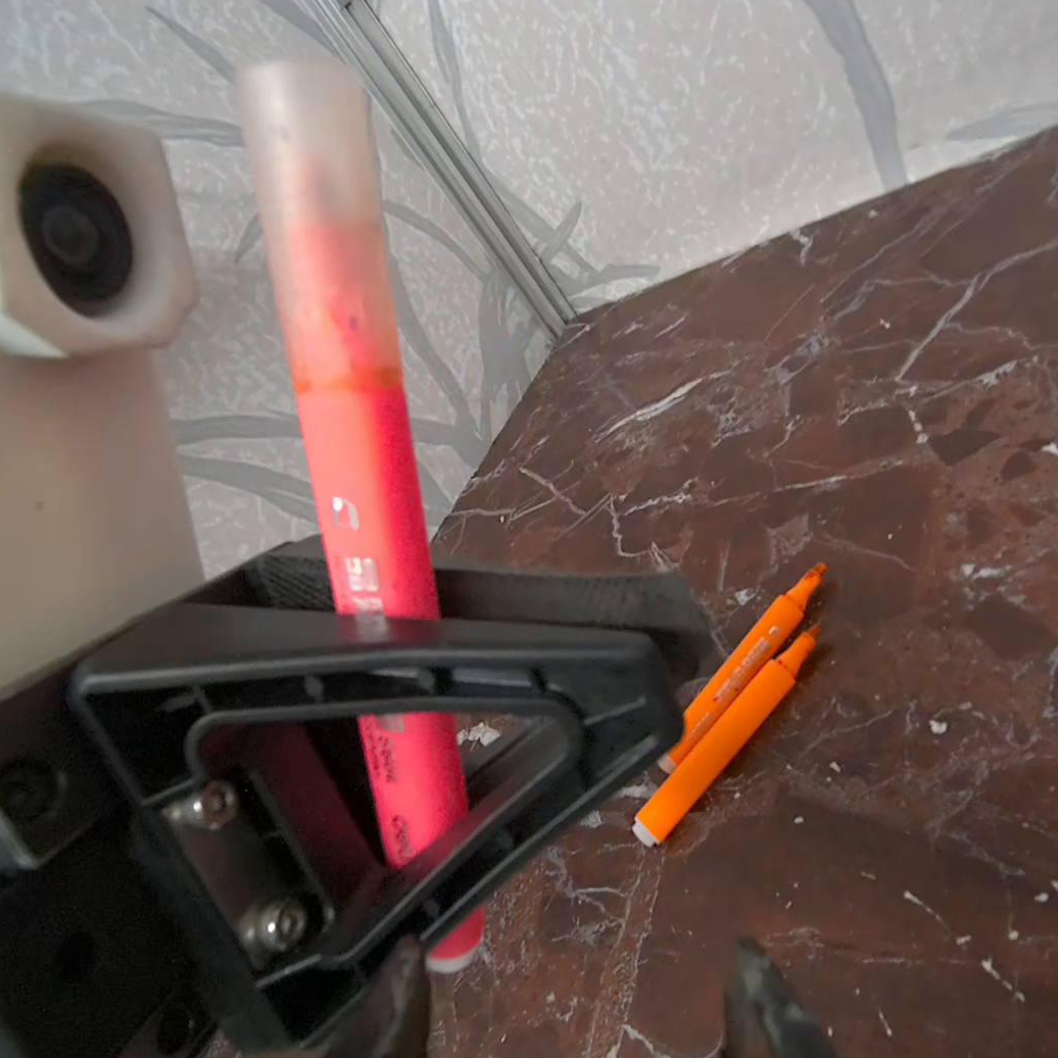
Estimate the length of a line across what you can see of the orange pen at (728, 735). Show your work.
Physical span ≈ 12.2 cm
Edge pixels: (640, 840), (818, 628)
Span in the image = √((818 − 640)² + (840 − 628)²) = 277 px
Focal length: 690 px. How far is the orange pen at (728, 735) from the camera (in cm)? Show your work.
Depth = focal length × physical span ÷ span in the image = 690 × 12.2 ÷ 277 = 30.4 cm
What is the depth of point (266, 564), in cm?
12.4
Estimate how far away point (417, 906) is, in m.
0.104
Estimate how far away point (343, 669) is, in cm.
9.3
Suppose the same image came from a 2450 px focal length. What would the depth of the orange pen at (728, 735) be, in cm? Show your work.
Depth = focal length × physical span ÷ span in the image = 2450 × 12.2 ÷ 277 = 107.9 cm
